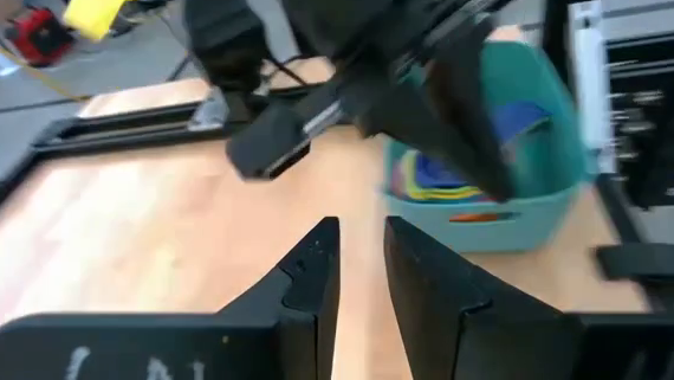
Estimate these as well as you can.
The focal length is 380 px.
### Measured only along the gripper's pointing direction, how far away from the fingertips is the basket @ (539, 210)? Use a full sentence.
Along the gripper's pointing direction, the basket @ (539, 210) lies ahead of the fingertips by 121 millimeters.

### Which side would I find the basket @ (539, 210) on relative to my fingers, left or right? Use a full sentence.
Relative to the gripper, the basket @ (539, 210) is on the right.

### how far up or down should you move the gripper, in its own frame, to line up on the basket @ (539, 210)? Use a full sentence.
The up/down move of the end effector in its own frame that lines it up with the basket @ (539, 210) is 50 millimeters down.

